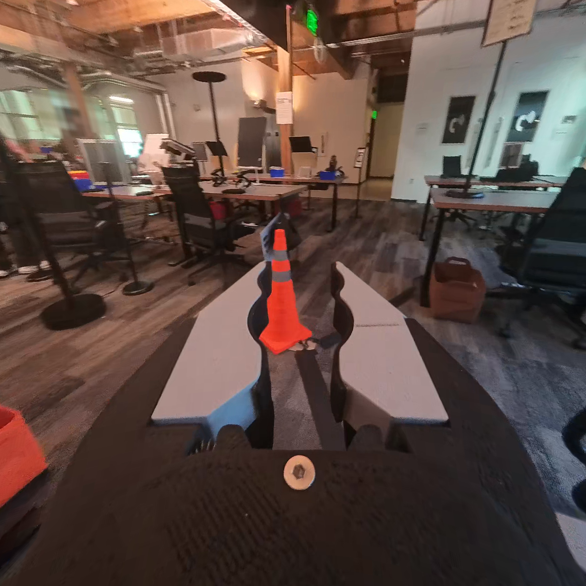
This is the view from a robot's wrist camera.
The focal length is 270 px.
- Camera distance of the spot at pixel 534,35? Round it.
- It's 416 centimeters away.
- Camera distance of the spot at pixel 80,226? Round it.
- It's 226 centimeters away.
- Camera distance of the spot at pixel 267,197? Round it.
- It's 201 centimeters away.
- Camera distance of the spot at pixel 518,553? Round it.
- It's 4 centimeters away.
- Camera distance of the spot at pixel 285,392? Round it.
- It's 137 centimeters away.
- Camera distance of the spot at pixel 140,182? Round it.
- It's 337 centimeters away.
